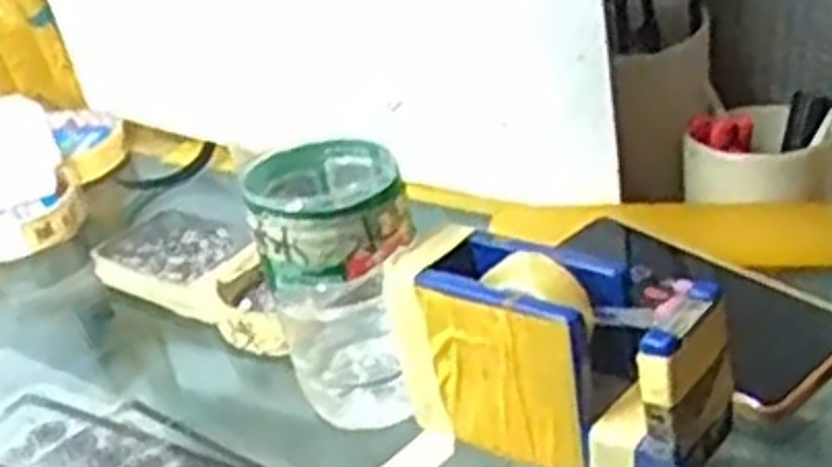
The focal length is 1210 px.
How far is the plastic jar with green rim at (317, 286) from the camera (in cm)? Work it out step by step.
Edges: (308, 143), (389, 427)
Real size ≈ 12.7 cm
Apparent size = √((389 - 308)² + (427 - 143)²) = 295 px
Distance = focal length · real size / apparent size = 1210 · 12.7 / 295 = 52.1 cm
